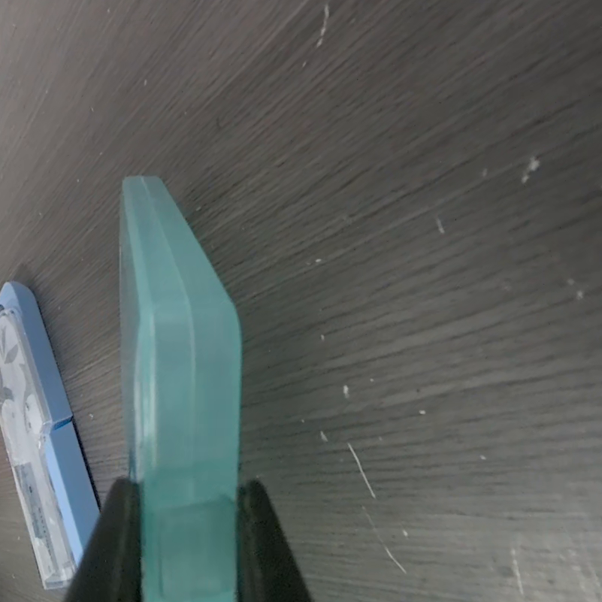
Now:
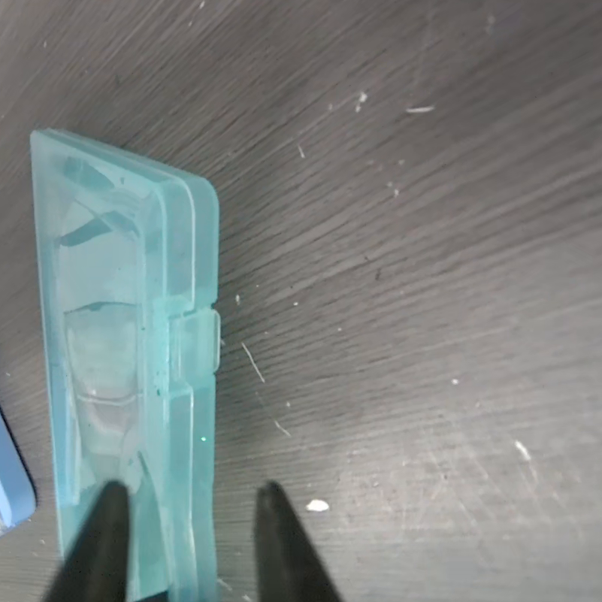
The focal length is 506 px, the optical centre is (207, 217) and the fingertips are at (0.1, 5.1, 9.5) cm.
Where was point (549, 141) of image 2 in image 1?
out of view
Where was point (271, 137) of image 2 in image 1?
[400, 204]
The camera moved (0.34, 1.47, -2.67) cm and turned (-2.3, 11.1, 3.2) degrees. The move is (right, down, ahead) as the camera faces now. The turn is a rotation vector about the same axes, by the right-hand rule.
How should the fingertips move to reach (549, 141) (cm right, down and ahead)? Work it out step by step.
Match in image 1: out of view, so can't triangulate
Depth by eye ≈ 13.1 cm
Right of the camera ≈ 8.9 cm
Down from the camera ≈ -1.8 cm
Offset = (right, down, depth) - fingertips = (8.9, -1.8, 13.1) - (0.1, 5.1, 9.5) = (8.8, -6.9, 3.6) cm
Is that point where the fingertips would close? no
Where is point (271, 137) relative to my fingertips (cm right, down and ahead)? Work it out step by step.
Match in image 1: (400, 204)
Lens distortion: small, but non-square pixels can throw off triangulation
Depth by eye ≈ 18.4 cm
Right of the camera ≈ 2.4 cm
Down from the camera ≈ -2.7 cm
Offset = (right, down, depth) - fingertips = (2.4, -2.7, 18.4) - (0.1, 5.1, 9.5) = (2.3, -7.8, 8.9) cm
Is that point where the fingertips would close? no
